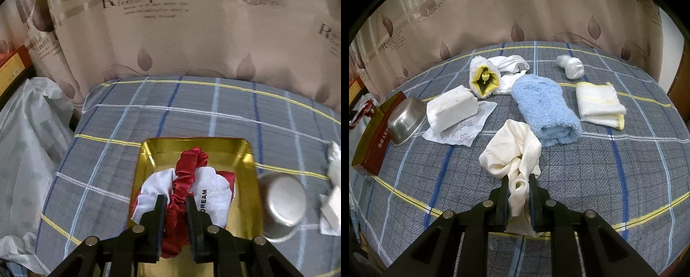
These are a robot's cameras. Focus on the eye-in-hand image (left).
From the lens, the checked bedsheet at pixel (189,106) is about 13.8 inches away.
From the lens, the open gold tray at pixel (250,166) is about 8.2 inches away.
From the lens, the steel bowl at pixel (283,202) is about 6.5 inches away.
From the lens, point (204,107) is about 13.5 inches away.
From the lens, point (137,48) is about 15.1 inches away.
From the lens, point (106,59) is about 16.5 inches away.
